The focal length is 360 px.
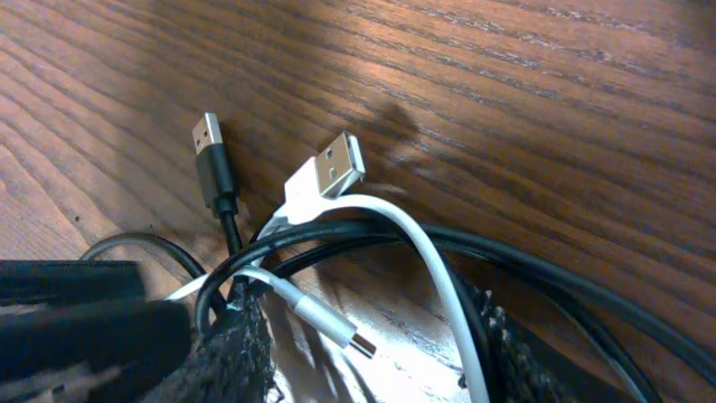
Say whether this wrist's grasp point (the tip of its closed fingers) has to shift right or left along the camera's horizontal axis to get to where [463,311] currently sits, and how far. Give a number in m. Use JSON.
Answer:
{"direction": "right", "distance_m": 0.024}

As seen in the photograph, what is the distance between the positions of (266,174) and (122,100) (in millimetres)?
76

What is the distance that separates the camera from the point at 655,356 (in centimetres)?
8.1

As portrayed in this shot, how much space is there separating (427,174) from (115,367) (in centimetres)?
8.7

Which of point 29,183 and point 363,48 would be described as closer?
point 363,48

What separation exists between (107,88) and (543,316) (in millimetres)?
176

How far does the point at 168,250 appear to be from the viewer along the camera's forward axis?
0.139m

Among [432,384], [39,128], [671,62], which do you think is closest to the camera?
[671,62]

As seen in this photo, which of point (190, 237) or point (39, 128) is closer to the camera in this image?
point (190, 237)

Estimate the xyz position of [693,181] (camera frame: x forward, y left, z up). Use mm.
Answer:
(76, -72, 4)

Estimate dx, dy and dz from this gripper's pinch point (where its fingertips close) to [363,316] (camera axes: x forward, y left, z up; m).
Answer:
(0.014, -0.003, 0.000)

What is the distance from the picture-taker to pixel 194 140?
0.131m

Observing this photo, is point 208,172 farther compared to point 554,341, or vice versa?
point 208,172

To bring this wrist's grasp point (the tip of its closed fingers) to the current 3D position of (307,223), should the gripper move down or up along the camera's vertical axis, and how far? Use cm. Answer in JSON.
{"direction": "up", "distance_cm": 2.8}

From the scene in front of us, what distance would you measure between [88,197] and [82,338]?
105 millimetres

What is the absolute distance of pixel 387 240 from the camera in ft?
0.328

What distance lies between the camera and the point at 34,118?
17.0cm

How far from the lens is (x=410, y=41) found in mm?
98

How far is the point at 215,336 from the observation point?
79 millimetres

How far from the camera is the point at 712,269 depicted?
0.249 feet

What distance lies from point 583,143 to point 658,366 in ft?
0.173

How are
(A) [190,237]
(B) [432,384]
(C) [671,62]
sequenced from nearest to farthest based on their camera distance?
(C) [671,62] < (B) [432,384] < (A) [190,237]

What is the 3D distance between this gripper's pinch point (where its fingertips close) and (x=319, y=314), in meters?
0.011

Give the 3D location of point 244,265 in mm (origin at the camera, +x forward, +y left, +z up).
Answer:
(105, 32, -19)

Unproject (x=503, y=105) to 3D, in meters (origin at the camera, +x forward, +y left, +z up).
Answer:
(0.090, -0.037, 0.023)

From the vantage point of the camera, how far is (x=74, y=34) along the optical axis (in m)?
0.155

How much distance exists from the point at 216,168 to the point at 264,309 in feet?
0.164
